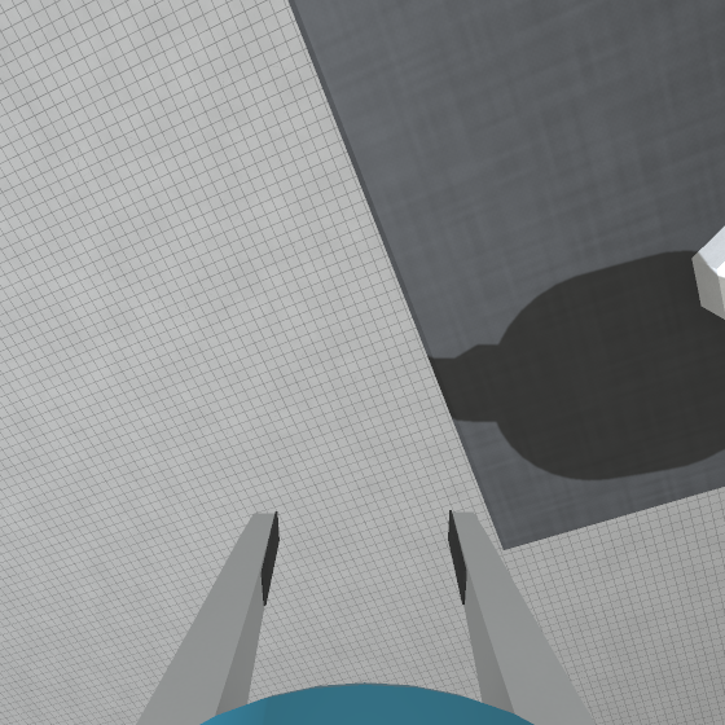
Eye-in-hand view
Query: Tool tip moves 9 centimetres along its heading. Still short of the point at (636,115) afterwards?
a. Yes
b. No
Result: b
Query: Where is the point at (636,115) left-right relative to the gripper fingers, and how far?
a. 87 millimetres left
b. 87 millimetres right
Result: b
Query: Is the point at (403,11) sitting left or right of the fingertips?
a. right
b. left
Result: a
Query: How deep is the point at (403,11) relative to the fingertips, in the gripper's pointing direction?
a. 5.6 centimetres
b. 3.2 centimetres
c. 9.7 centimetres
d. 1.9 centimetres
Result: a
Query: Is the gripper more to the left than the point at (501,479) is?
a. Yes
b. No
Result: a
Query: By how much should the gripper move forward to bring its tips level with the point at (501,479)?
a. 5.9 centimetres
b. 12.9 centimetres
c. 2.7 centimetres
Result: a
